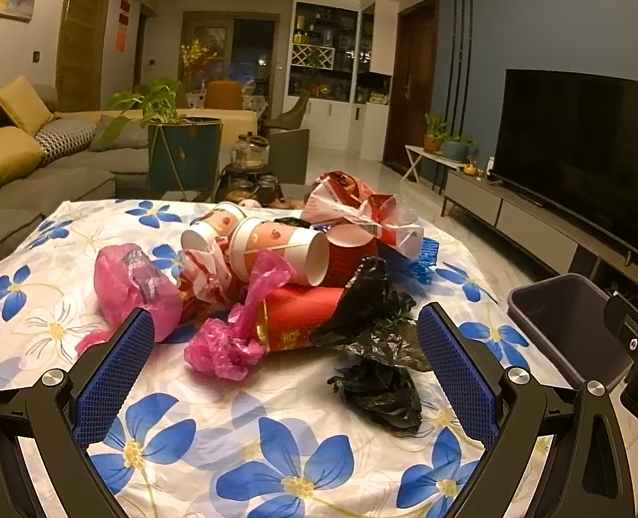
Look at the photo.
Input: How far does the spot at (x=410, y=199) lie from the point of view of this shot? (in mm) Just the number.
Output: 2871
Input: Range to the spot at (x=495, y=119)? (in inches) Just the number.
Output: 89
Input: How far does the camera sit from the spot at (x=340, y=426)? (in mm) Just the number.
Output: 223
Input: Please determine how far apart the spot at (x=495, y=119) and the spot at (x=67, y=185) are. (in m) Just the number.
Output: 2.98
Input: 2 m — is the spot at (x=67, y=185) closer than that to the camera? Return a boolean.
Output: true
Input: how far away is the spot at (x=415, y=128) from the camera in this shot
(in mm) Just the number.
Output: 3682
